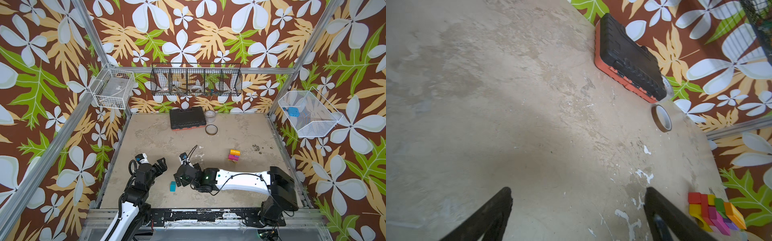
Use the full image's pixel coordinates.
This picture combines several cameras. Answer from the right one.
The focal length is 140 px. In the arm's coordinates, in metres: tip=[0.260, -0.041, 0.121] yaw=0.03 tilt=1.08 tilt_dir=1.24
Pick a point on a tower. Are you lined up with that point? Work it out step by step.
Tower: at (714, 213)
Where the gripper would land if lowered straight down: (529, 198)
Gap right in the image ≈ 0.437 m
Gap up in the image ≈ -0.034 m
Image right, in the arm's axes = (cos(yaw), sin(yaw)) = (cos(0.03), sin(0.03)) = (1.000, 0.030)
Image up, in the arm's axes = (-sin(yaw), cos(yaw)) = (-0.030, 1.000)
Move = gap right × image right + gap up × image up = 0.437 × (1.000, 0.030) + (-0.034) × (-0.030, 1.000) = (0.438, -0.021) m
New position = tip + move = (0.260, -0.041) + (0.438, -0.021) = (0.698, -0.062) m
Distance to move = √(0.438² + (-0.021)²) = 0.439 m
Lined up (within 0.02 m)? 0.439 ≥ 0.02, so no
